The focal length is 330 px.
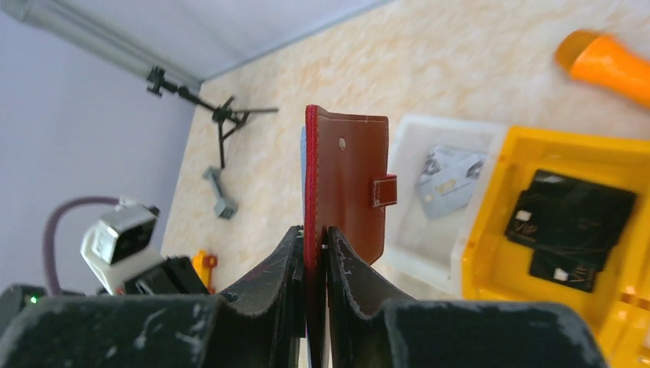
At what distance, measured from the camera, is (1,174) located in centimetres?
64.5

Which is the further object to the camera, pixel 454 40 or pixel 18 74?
pixel 18 74

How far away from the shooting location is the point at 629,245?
0.25m

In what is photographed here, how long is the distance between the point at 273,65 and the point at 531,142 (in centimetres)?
58.3

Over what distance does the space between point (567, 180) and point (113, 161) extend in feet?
2.95

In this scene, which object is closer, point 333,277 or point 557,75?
point 333,277

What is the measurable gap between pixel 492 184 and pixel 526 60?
20.0 centimetres

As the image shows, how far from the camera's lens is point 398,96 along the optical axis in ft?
1.68

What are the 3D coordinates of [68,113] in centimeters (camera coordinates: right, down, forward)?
(-57.7, -16.4, 73.6)

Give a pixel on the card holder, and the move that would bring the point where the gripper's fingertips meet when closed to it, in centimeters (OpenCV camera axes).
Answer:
[346,180], offset (1.4, -2.3, 0.5)

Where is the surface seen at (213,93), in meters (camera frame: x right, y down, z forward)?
(-0.300, -0.250, 0.886)

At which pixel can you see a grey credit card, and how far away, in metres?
[448,180], 0.417 metres

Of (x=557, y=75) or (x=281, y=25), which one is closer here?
(x=557, y=75)

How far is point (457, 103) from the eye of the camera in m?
0.45

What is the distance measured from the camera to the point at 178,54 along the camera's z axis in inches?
34.43

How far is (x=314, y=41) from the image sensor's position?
2.236ft

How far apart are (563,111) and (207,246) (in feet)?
2.15

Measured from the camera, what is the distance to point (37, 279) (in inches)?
26.66

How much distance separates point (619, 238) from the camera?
30.5 cm
